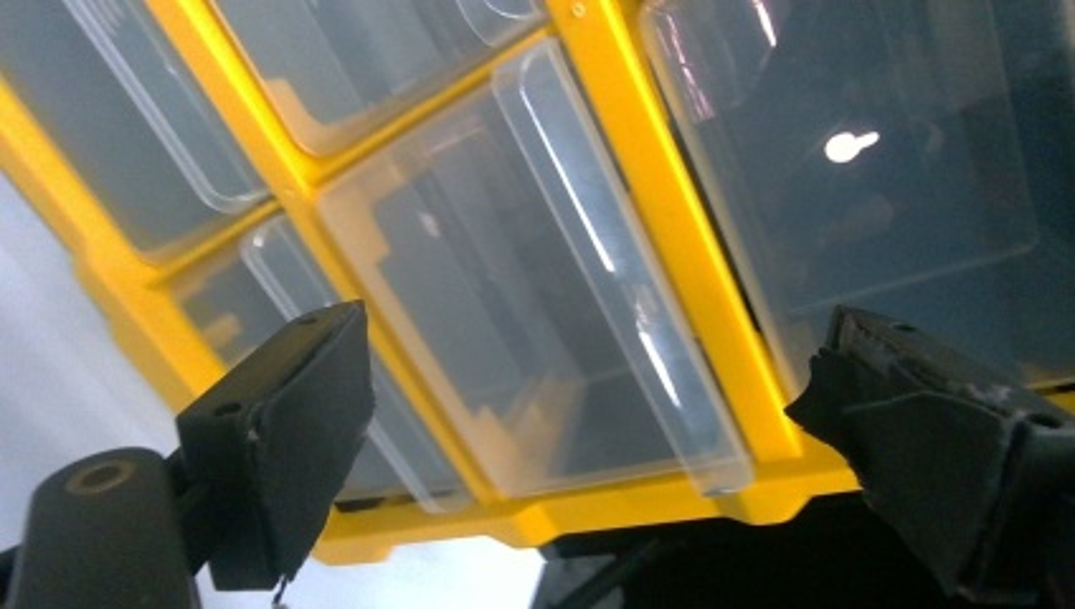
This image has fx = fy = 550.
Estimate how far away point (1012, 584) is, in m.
0.063
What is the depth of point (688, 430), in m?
0.139
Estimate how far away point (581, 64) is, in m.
0.116
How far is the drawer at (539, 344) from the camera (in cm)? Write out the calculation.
Real size ≈ 11.5 cm
Endpoints: (434, 117), (602, 481)
Size in the image = sqrt((602 - 434)^2 + (481 - 117)^2) = 401 px
Depth = focal length * real size / size in the image = 550 * 11.5 / 401 = 15.8 cm
